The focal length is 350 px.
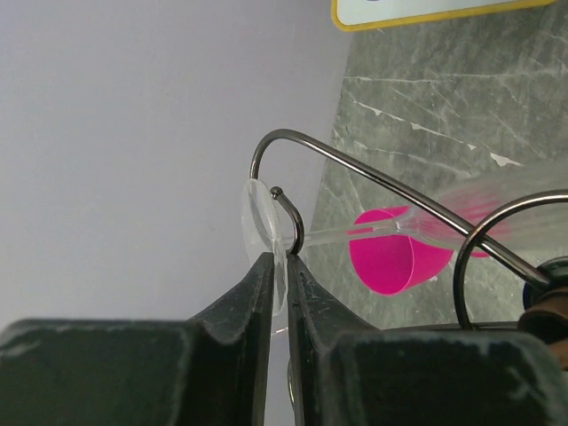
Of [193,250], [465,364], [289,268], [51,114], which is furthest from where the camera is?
[193,250]

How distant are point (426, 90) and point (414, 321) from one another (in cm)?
32.5

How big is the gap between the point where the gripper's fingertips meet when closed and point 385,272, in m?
0.23

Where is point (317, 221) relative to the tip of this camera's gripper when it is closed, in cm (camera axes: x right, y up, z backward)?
(6.5, 0.7, -53.2)

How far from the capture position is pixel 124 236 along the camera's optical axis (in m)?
0.51

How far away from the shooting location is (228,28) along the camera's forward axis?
441 millimetres

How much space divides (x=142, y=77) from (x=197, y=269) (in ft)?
1.06

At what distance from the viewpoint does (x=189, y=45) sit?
42.7 centimetres

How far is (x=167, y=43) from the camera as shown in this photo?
1.356ft

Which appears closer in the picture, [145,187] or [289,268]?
[289,268]

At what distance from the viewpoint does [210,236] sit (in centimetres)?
58.8

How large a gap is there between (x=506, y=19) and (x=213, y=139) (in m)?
0.38

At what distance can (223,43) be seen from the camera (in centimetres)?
44.7

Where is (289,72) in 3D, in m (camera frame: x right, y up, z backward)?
(0.010, 0.213, -0.516)

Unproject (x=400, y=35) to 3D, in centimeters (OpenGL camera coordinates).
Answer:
(15.9, 24.3, -46.5)

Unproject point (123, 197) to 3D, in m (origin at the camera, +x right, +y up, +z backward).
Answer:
(-0.220, 0.025, -0.477)

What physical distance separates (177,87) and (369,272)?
0.33 meters

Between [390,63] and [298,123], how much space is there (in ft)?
0.54

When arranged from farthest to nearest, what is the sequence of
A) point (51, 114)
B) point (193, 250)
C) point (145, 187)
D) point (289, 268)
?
1. point (193, 250)
2. point (145, 187)
3. point (51, 114)
4. point (289, 268)

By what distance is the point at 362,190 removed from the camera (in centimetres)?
56.6

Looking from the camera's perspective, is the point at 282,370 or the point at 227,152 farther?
the point at 227,152

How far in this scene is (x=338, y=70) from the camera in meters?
0.56

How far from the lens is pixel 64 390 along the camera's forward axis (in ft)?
0.10

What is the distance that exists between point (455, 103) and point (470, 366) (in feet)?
1.48

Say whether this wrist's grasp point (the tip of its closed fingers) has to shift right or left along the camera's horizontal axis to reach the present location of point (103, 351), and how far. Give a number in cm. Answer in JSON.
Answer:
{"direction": "left", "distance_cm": 1.8}

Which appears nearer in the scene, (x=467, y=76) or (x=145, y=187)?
(x=467, y=76)

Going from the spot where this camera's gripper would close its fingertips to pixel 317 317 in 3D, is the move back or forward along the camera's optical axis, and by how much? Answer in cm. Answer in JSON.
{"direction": "back", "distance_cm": 6.9}
